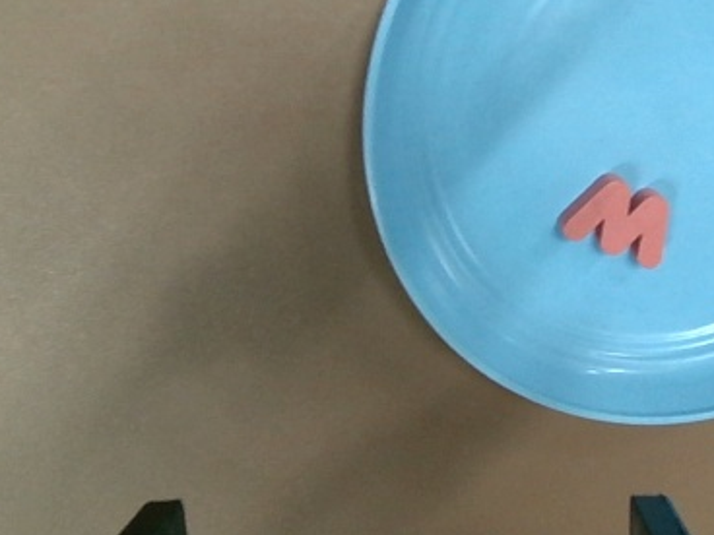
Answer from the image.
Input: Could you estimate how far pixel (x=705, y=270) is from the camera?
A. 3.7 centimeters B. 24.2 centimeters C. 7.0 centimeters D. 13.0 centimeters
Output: B
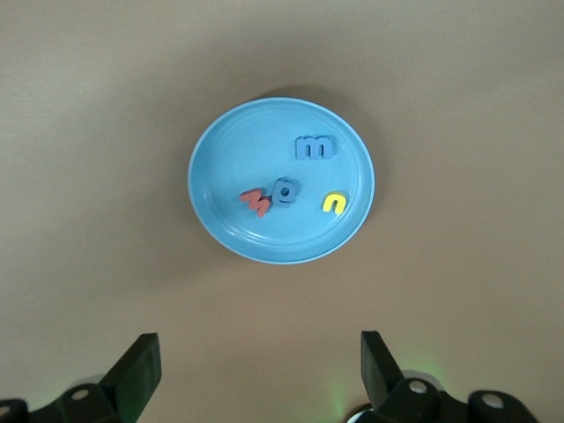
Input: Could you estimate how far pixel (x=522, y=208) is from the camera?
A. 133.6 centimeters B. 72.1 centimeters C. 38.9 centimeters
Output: C
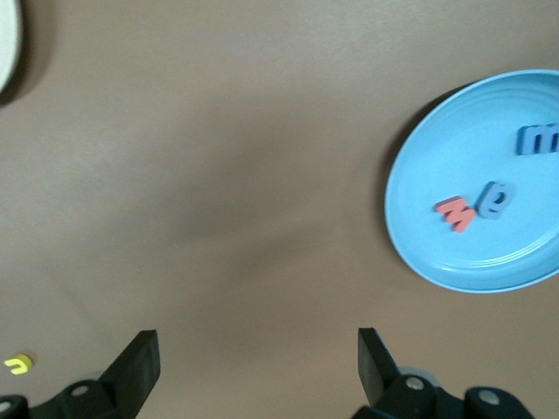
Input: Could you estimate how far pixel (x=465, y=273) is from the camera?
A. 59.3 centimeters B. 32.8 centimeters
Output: B
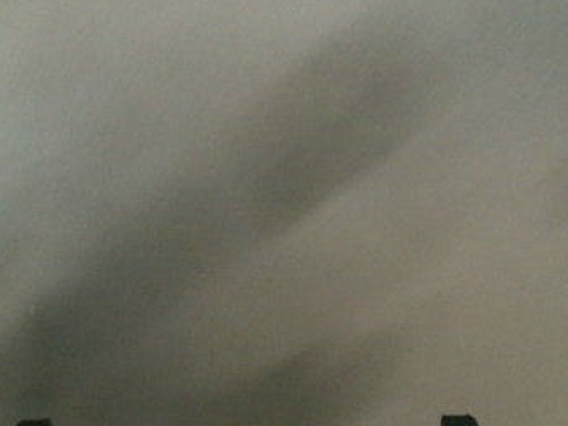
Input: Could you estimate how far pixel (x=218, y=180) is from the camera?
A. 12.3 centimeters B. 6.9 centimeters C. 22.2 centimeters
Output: C
